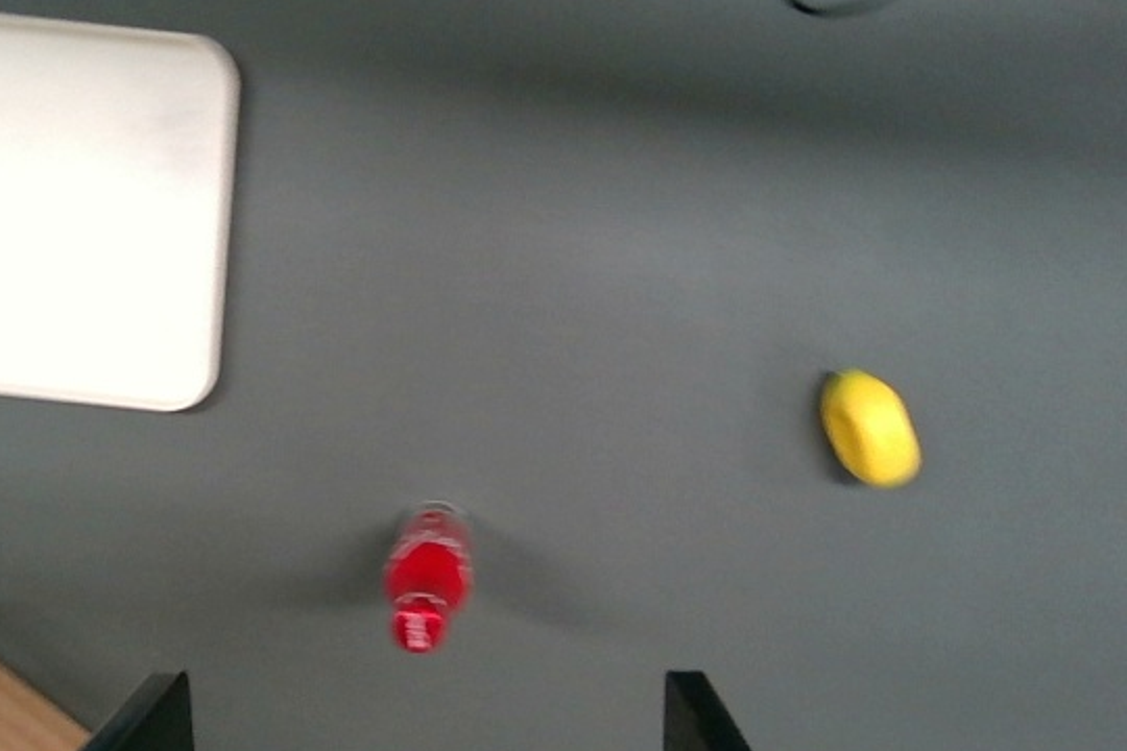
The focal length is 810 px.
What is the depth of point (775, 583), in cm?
62.7
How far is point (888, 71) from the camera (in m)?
0.58
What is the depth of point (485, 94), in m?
0.58
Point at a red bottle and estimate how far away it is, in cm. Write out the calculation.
Pixel: (428, 572)
Opposite edges: (385, 577), (470, 577)
Apparent span = 470 - 385 = 85 px
Actual span ≈ 5.3 cm
Depth = focal length × actual span / apparent span = 810 × 5.3 / 85 = 50.5 cm
